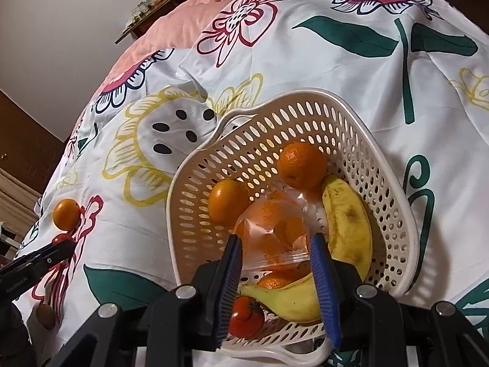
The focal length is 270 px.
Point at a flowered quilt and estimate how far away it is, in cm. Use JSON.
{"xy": [406, 45], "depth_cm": 22.8}
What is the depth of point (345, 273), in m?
0.092
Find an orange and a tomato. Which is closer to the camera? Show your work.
Orange: pixel (229, 199), depth ≈ 21.9 cm
Tomato: pixel (248, 314), depth ≈ 16.0 cm
Comparison: 16.0 < 21.9
Closer: tomato
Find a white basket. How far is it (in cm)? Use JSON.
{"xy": [317, 117], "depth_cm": 19.8}
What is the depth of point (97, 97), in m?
0.473
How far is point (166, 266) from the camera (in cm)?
18.5
